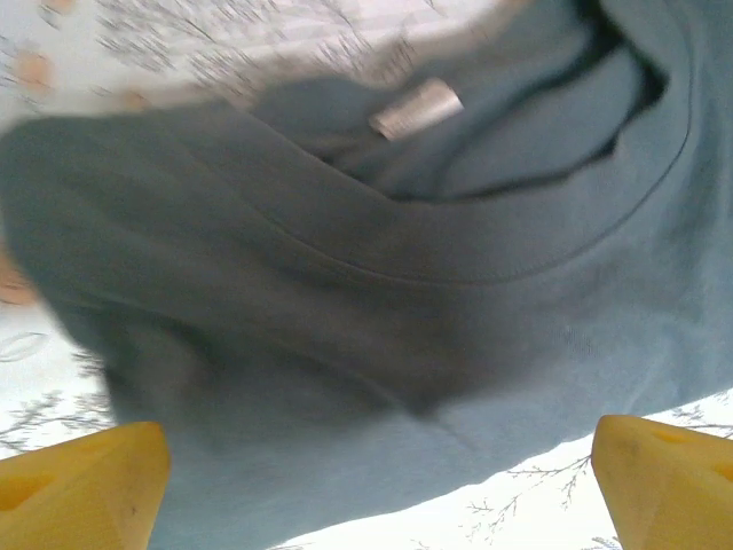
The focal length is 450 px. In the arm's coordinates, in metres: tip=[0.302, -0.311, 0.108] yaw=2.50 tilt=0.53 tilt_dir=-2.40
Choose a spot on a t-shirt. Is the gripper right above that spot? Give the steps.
T-shirt: pixel (357, 320)
Going straight down, the gripper lands at: (358, 385)
Offset right in the picture: about 0.000 m
Offset up in the picture: about 0.023 m
Picture right, in the arm's axes = (cos(yaw), sin(yaw)) = (cos(2.50), sin(2.50)) = (-0.801, 0.598)
Picture up, in the arm's axes = (-sin(yaw), cos(yaw)) = (-0.598, -0.801)
Move = offset right * picture right + offset up * picture up = 0.000 * (-0.801, 0.598) + 0.023 * (-0.598, -0.801) = (-0.014, -0.018) m
Goal = tip + move = (0.302, -0.311) + (-0.014, -0.018) = (0.288, -0.329) m
Length of the move = sqrt((-0.014)^2 + (-0.018)^2) = 0.023 m
Lined up (within 0.02 m)? 0.023 >= 0.02, so no
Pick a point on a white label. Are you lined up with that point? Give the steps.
White label: pixel (414, 111)
Going straight down, the gripper lands at: (358, 385)
Offset right in the picture: about 0.022 m
Offset up in the picture: about 0.099 m
Picture right, in the arm's axes = (cos(yaw), sin(yaw)) = (cos(2.50), sin(2.50)) = (-0.801, 0.598)
Picture up, in the arm's axes = (-sin(yaw), cos(yaw)) = (-0.598, -0.801)
Move = offset right * picture right + offset up * picture up = 0.022 * (-0.801, 0.598) + 0.099 * (-0.598, -0.801) = (-0.077, -0.066) m
Goal = tip + move = (0.302, -0.311) + (-0.077, -0.066) = (0.225, -0.377) m
Length of the move = sqrt((-0.077)^2 + (-0.066)^2) = 0.101 m
Lined up (within 0.02 m)? 0.101 >= 0.02, so no
